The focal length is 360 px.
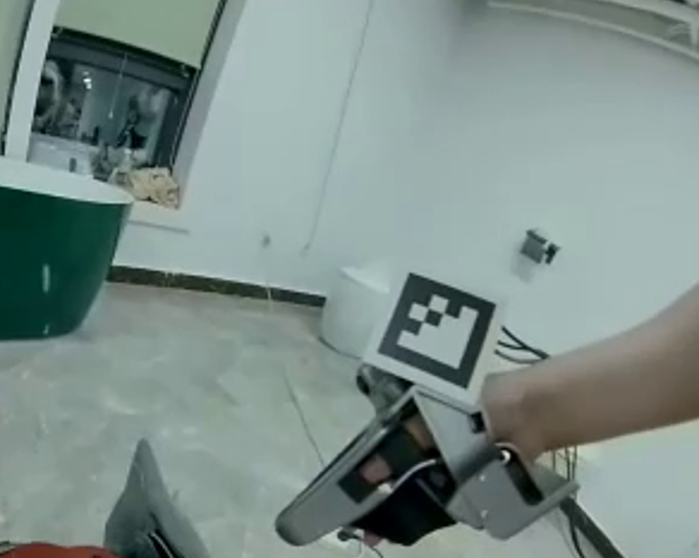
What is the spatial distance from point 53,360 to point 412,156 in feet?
8.33

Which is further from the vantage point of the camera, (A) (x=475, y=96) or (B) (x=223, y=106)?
(A) (x=475, y=96)

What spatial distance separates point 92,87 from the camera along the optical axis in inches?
56.30

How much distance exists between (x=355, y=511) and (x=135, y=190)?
6.064ft

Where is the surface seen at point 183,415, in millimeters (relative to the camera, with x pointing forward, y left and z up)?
(979, 499, -410)

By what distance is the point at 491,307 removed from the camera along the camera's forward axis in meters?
0.21

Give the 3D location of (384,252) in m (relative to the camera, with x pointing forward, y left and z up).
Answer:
(2.739, -0.243, 0.185)

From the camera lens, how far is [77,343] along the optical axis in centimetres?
102.3

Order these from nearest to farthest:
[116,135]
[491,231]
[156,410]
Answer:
[156,410]
[116,135]
[491,231]

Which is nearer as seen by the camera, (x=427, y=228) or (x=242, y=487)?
(x=242, y=487)

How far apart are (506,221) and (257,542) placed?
2.21 m

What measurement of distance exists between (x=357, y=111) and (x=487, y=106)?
33.67 inches

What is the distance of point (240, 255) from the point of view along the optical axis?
7.029 feet

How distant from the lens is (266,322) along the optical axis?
203.2 centimetres

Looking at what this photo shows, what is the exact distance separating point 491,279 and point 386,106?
1217 millimetres

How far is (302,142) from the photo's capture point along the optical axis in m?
2.14

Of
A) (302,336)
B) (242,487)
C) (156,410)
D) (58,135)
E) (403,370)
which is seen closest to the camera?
(403,370)

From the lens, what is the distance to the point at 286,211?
224.6cm

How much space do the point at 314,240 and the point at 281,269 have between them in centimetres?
29.4

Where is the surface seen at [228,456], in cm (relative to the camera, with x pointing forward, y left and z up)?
(91.9, 32.8, -50.6)

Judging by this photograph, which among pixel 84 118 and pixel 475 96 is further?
pixel 475 96

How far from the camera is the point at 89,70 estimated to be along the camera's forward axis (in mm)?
1393

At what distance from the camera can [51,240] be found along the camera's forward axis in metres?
0.84
